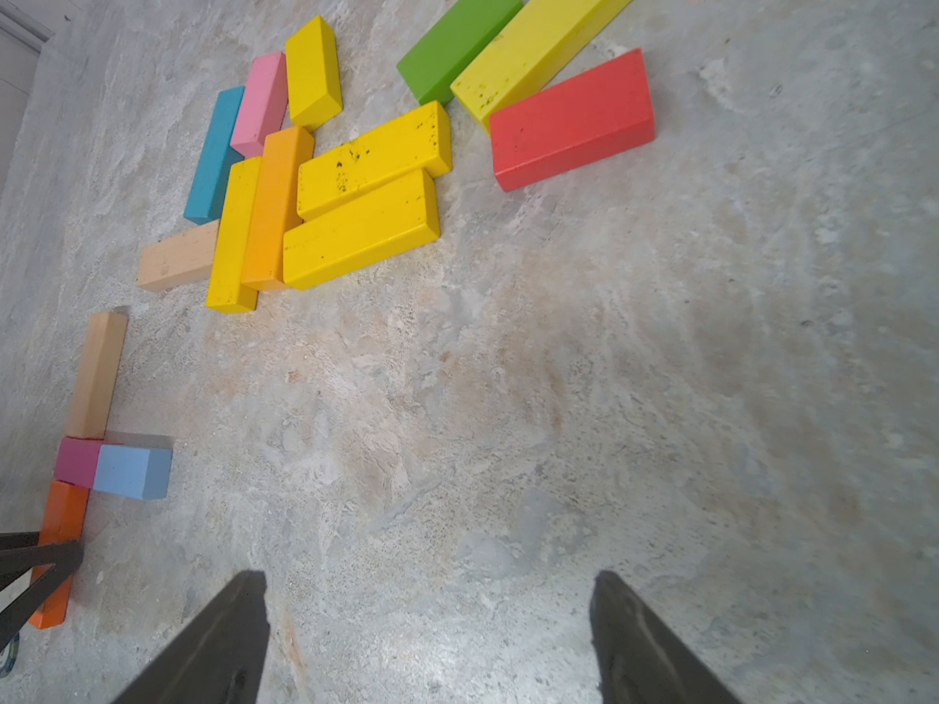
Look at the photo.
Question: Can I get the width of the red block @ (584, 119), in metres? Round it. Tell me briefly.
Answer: The red block @ (584, 119) has a width of 0.03m.

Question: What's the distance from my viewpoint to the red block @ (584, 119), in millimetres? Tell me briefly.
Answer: From where the picture was taken, the red block @ (584, 119) is about 168mm away.

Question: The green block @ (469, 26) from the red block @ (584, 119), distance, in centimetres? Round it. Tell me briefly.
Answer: distance from the green block @ (469, 26) to the red block @ (584, 119) is roughly 8cm

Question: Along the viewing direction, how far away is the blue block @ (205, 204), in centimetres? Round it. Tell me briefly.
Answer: Relative to the camera, the blue block @ (205, 204) sits at a depth of 29cm.

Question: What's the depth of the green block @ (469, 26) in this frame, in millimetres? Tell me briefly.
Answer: Looking through the camera, the green block @ (469, 26) is about 208mm away.

